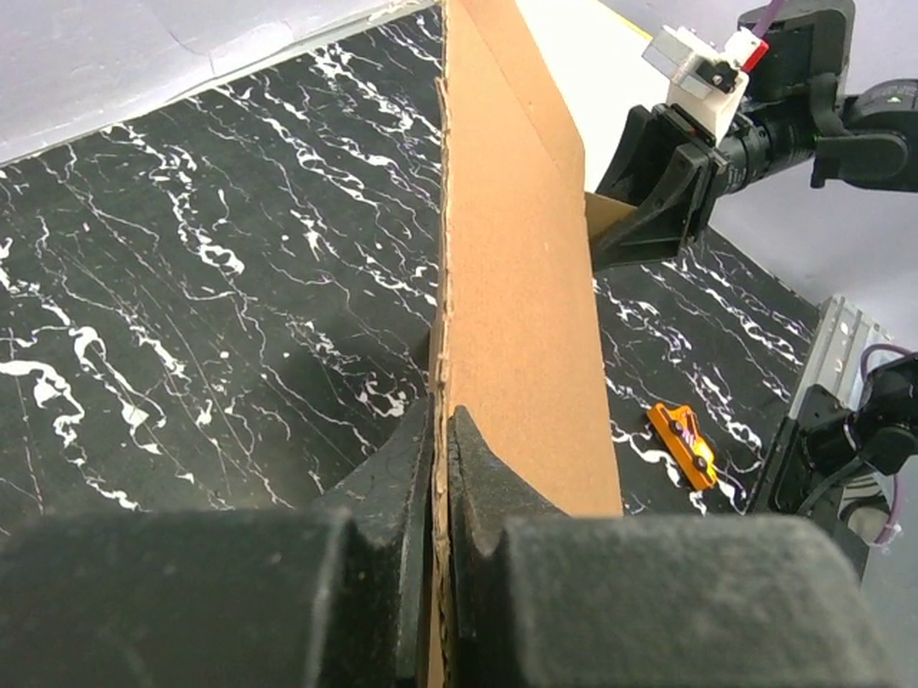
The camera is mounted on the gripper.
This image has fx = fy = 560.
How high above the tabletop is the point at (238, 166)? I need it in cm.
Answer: ~0.0cm.
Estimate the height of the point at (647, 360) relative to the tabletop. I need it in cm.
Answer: ~0.0cm.
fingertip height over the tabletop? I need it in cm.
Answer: ~30.0cm.
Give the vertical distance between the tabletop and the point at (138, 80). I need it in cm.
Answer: ~1.7cm.
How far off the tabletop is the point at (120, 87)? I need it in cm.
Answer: ~1.6cm.
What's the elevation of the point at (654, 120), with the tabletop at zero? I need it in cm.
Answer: ~22.6cm.
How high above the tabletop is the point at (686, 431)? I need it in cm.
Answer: ~2.0cm.
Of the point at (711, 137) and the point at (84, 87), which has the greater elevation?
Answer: The point at (711, 137).
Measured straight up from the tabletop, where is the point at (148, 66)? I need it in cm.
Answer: ~2.5cm.
